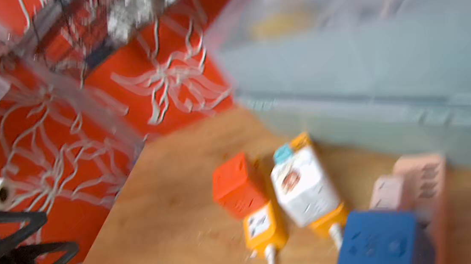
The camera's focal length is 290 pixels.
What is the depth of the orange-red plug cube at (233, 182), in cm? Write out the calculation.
Actual size ≈ 8.4 cm
Endpoints: (221, 164), (253, 212)
Apparent size = √((253 − 221)² + (212 − 164)²) = 58 px
Distance = focal length × actual size ÷ apparent size = 290 × 8.4 ÷ 58 = 42.0 cm
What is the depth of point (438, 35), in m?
0.214
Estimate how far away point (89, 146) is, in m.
0.883
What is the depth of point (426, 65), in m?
0.240
